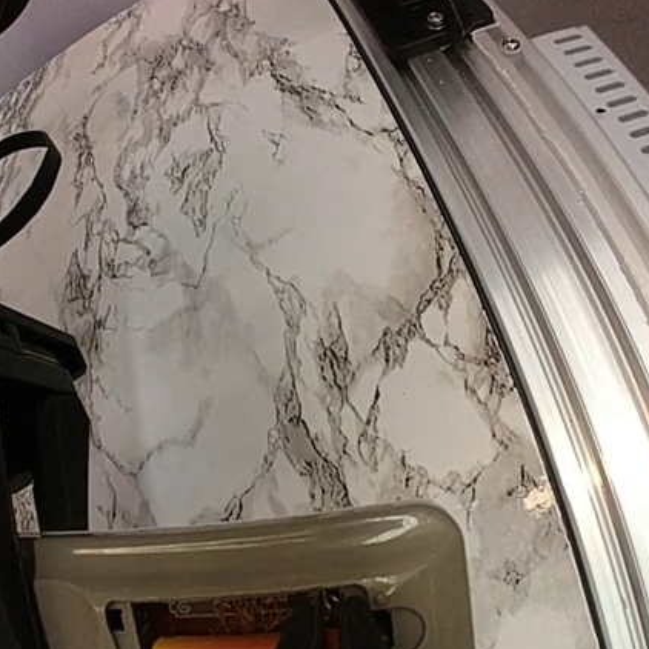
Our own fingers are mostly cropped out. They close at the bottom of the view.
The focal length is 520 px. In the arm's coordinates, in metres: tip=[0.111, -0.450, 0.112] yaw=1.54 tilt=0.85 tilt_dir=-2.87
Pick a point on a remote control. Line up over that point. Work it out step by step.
Remote control: at (257, 563)
Going straight down, the gripper lands at: (331, 618)
Offset right in the image ~ -0.013 m
Offset up in the image ~ 0.012 m
Image right, in the arm's axes = (cos(yaw), sin(yaw)) = (cos(1.54), sin(1.54)) = (0.031, 1.000)
Image up, in the arm's axes = (-sin(yaw), cos(yaw)) = (-1.000, 0.031)
Move = offset right * image right + offset up * image up = -0.013 * (0.031, 1.000) + 0.012 * (-1.000, 0.031) = (-0.012, -0.013) m
Goal = tip + move = (0.111, -0.450) + (-0.012, -0.013) = (0.099, -0.463) m
Length of the move = sqrt((-0.012)**2 + (-0.013)**2) = 0.018 m
Lined up to begin with (within 0.02 m)? 0.018 < 0.02, so yes
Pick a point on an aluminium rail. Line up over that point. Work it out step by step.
Aluminium rail: at (594, 371)
Going straight down, the gripper lands at: (331, 618)
Offset right in the image ~ 0.076 m
Offset up in the image ~ 0.073 m
Image right, in the arm's axes = (cos(yaw), sin(yaw)) = (cos(1.54), sin(1.54)) = (0.031, 1.000)
Image up, in the arm's axes = (-sin(yaw), cos(yaw)) = (-1.000, 0.031)
Move = offset right * image right + offset up * image up = 0.076 * (0.031, 1.000) + 0.073 * (-1.000, 0.031) = (-0.071, 0.078) m
Goal = tip + move = (0.111, -0.450) + (-0.071, 0.078) = (0.040, -0.372) m
Length of the move = sqrt((-0.071)**2 + 0.078**2) = 0.105 m
Lined up to begin with (within 0.02 m)? 0.105 >= 0.02, so no
